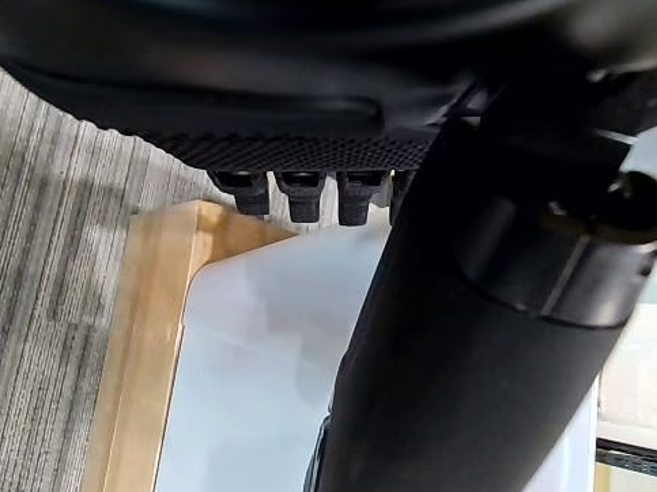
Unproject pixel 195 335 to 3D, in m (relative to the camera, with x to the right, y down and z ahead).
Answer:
(-0.136, 0.091, 0.420)

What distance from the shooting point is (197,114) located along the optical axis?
0.063 meters

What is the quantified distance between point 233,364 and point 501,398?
32.7cm

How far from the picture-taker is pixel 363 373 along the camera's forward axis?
76 mm

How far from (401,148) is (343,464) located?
6.4 cm

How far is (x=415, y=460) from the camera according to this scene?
73 millimetres

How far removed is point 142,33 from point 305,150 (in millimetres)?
40

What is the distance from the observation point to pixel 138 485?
1.422 feet

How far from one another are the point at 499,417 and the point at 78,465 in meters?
0.606

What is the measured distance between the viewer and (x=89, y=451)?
1.680 feet

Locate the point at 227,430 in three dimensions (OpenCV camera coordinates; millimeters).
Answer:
(-84, 155, 344)

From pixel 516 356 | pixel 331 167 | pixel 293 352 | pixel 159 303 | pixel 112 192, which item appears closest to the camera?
pixel 516 356

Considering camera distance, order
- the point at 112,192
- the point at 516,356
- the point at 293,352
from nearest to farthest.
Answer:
the point at 516,356, the point at 293,352, the point at 112,192

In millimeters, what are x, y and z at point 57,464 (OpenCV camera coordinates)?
(-324, 261, 492)

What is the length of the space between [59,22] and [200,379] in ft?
1.278

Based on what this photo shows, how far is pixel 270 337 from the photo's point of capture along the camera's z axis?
0.333 meters

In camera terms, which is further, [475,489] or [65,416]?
[65,416]

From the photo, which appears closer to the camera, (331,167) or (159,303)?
(331,167)

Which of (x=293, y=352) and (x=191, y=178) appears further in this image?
(x=191, y=178)

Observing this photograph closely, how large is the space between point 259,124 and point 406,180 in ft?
0.217

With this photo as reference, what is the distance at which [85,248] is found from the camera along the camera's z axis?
529mm

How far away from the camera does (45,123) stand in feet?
1.676

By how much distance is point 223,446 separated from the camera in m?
0.343
